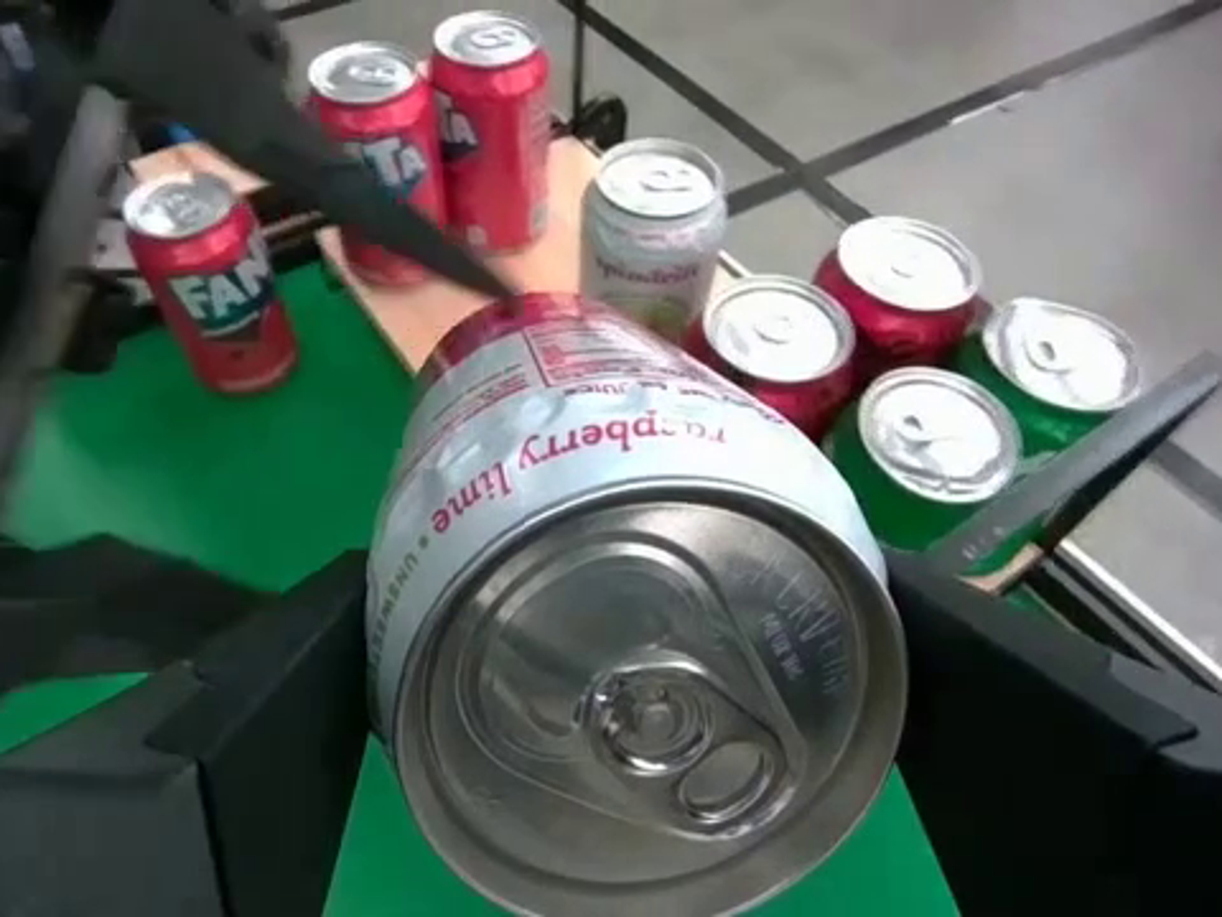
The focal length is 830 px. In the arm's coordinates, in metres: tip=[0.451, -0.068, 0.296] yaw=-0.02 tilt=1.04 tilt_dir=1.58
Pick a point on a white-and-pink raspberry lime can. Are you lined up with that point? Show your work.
White-and-pink raspberry lime can: at (617, 599)
Going straight down, the gripper lands at: (637, 590)
Offset right in the picture ≈ -0.003 m
Offset up in the picture ≈ -0.014 m
Picture right, in the arm's axes = (cos(yaw), sin(yaw)) = (cos(-0.02), sin(-0.02)) = (1.000, -0.020)
Picture up, in the arm's axes = (-sin(yaw), cos(yaw)) = (0.020, 1.000)
Move = offset right × picture right + offset up × picture up = -0.003 × (1.000, -0.020) + (-0.014) × (0.020, 1.000) = (-0.003, -0.014) m
New position = tip + move = (0.451, -0.068) + (-0.003, -0.014) = (0.448, -0.082) m
Length of the move = √((-0.003)² + (-0.014)²) = 0.014 m
Lined up (within 0.02 m)? 0.014 < 0.02, so yes
